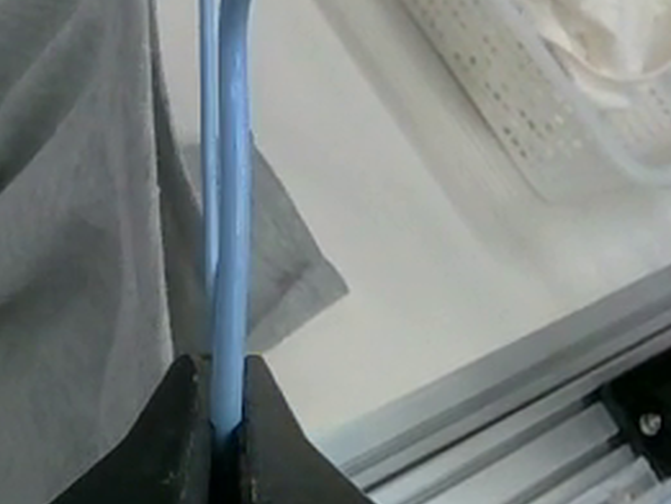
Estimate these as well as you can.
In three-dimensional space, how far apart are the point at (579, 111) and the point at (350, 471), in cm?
25.9 cm
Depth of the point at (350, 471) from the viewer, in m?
0.573 m
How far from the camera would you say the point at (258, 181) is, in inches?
24.7 in
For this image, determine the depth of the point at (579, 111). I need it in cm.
63.3 cm
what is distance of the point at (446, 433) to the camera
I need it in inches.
24.1 in
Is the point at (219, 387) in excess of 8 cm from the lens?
Yes
